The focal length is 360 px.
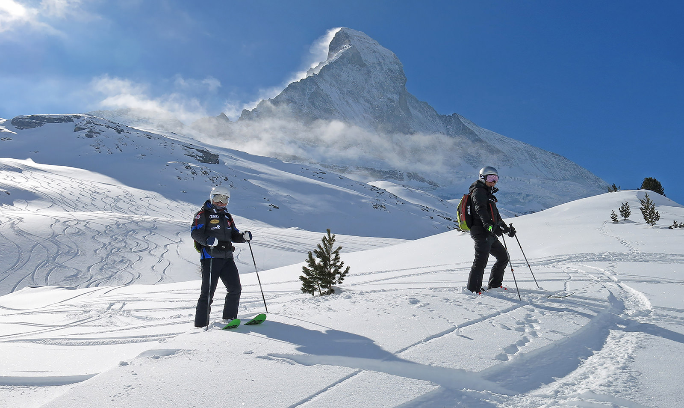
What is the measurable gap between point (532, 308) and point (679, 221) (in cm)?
1372

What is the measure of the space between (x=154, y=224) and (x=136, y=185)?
1282 inches

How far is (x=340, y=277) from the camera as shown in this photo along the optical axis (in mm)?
7883

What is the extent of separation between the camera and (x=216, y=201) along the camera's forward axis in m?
5.43

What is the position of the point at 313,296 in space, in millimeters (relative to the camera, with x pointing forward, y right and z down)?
(6934, -551, 1799)

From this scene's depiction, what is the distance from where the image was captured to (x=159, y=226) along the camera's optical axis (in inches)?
1045

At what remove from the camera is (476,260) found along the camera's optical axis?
546 cm

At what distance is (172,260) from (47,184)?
3646 cm

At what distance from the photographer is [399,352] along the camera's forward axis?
3.15 m

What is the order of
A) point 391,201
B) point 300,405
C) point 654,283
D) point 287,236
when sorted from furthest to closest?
point 391,201 > point 287,236 > point 654,283 > point 300,405

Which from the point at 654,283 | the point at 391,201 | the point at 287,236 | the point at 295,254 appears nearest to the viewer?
the point at 654,283

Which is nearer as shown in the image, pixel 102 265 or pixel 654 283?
pixel 654 283

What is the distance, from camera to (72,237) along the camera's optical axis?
21625 mm

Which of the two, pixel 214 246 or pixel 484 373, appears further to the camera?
pixel 214 246

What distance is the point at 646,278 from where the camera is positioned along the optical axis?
19.1ft

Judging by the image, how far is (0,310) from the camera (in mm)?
9656

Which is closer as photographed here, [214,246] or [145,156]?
[214,246]

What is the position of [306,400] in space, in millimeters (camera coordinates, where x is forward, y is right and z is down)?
(2395, -236, 1311)

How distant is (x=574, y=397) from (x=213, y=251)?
4382 millimetres

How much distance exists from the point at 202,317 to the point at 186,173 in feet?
207

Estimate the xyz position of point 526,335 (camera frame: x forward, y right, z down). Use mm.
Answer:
(3490, 1804, 1281)

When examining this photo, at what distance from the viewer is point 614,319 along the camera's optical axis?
3.98 metres

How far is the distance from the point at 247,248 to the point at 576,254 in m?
18.9
